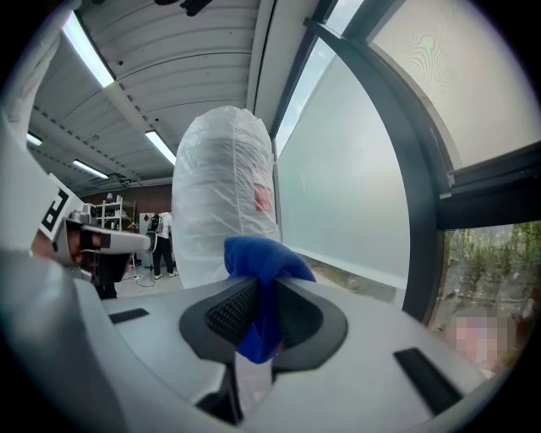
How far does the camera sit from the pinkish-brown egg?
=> no pinkish-brown egg visible
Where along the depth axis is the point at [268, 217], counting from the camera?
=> about 0.256m
